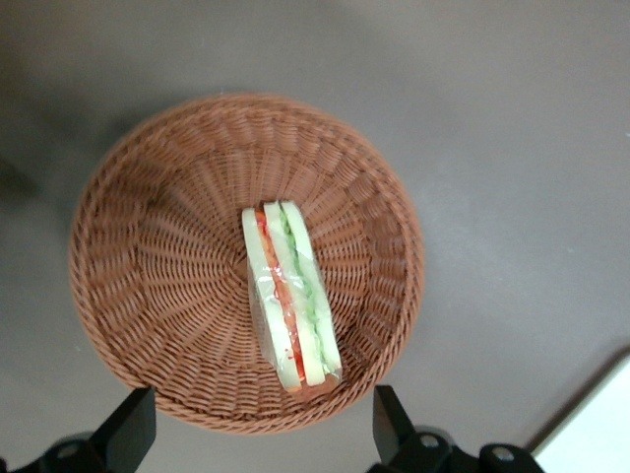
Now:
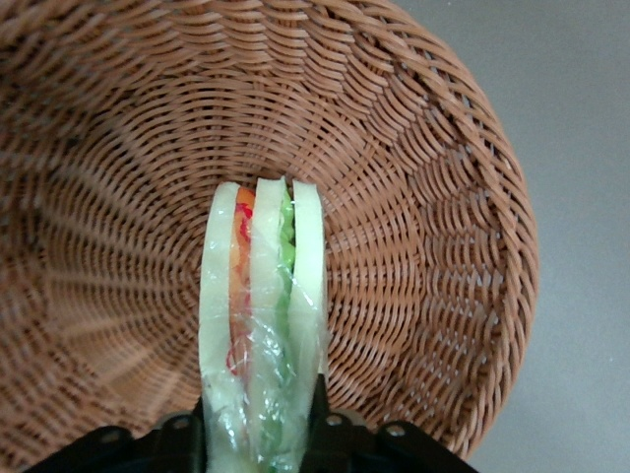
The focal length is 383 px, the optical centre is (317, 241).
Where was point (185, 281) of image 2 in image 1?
[228, 272]
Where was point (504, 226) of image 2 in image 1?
[395, 211]
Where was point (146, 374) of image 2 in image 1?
[212, 333]
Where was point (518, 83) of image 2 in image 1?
[403, 122]
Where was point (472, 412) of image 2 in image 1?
[401, 317]
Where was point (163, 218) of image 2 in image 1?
[208, 238]
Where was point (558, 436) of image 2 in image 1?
[477, 334]
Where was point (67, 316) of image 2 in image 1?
[159, 305]
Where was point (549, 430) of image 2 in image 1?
[471, 331]
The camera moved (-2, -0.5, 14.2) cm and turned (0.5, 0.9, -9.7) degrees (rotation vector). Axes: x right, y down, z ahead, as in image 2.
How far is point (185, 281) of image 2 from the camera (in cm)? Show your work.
Match in image 1: (228, 272)
Lens distortion: small
Without the rotation = (228, 272) rotated by (-0.5, -0.9, 9.7) degrees = (217, 259)
Parallax in x = 217 - 185 = 32 px
Pixels from centre = 217 - 317 = -100 px
Depth = (focal length × move right - pixels from centre × move ahead) / parallax = (383 × (-2) - (-100) × 14.2) / 32 = (-766 - (-1420)) / 32 = 654 / 32 = 20.4 cm
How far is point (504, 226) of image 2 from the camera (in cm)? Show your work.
Match in image 1: (395, 211)
Lens distortion: small
Without the rotation = (395, 211) rotated by (-0.5, -0.9, 9.7) degrees = (392, 227)
Parallax in x = 392 - 504 = -112 px
Pixels from centre = 392 - 317 = 75 px
Depth = (focal length × move right - pixels from centre × move ahead) / parallax = (383 × (-2) - 75 × 14.2) / (-112) = (-766 - 1065) / (-112) = -1831 / (-112) = 16.3 cm
